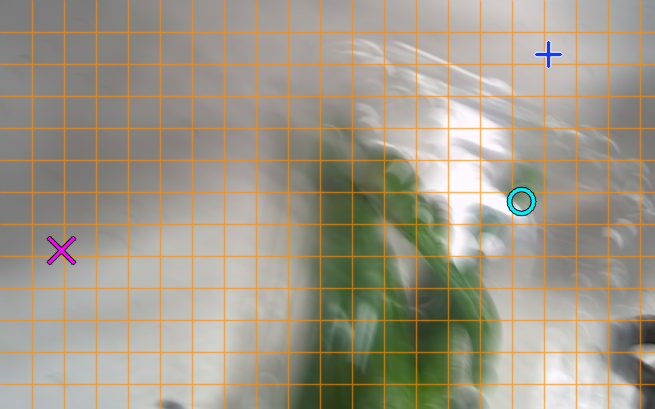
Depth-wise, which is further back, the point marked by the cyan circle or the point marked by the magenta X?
the point marked by the cyan circle

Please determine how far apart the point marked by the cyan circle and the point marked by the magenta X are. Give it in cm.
17.3cm

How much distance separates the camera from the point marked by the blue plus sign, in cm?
19.4cm

